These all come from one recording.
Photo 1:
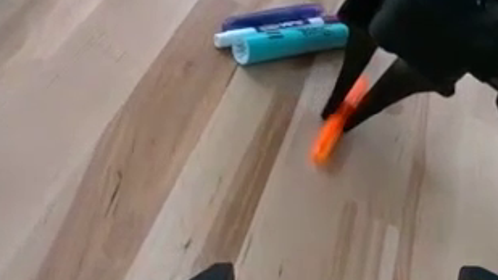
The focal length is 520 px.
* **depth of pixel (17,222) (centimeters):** 23.6
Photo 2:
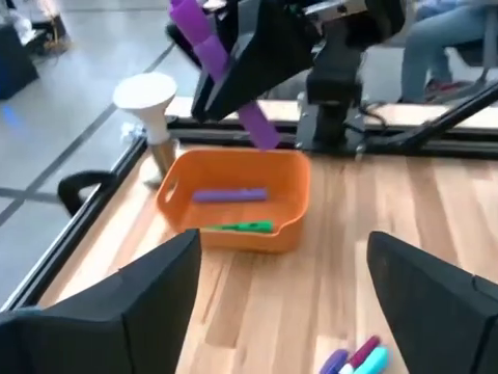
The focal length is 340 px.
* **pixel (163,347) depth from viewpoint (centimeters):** 7.5
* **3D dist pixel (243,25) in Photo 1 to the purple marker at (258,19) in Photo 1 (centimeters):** 1.2
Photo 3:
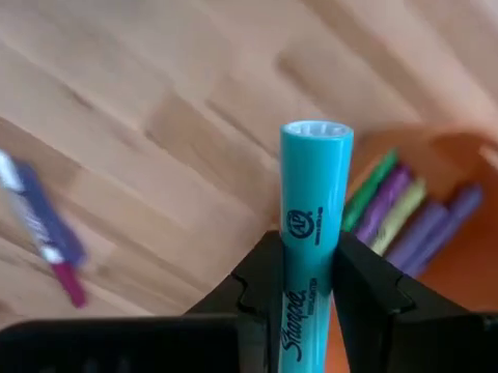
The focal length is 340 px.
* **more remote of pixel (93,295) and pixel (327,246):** pixel (93,295)
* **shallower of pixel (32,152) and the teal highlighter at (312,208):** teal highlighter at (312,208)
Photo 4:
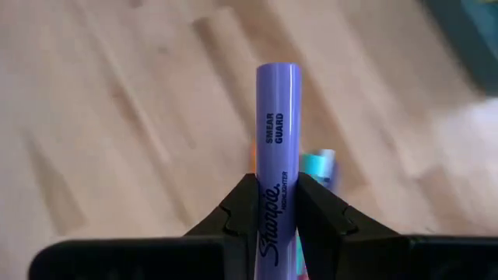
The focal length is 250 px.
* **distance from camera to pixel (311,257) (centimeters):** 7.9
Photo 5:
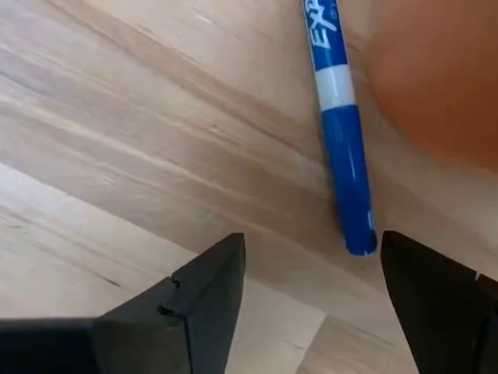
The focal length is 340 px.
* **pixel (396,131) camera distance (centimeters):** 11.4
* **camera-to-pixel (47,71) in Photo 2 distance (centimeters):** 349.8
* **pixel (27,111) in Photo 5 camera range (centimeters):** 10.8
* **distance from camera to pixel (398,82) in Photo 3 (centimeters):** 23.6
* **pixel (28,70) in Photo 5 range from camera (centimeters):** 10.7
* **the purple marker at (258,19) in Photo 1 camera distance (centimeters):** 36.4
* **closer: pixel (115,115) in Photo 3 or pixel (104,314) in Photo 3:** pixel (115,115) in Photo 3
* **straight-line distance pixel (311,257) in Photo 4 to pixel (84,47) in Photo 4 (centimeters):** 28.8
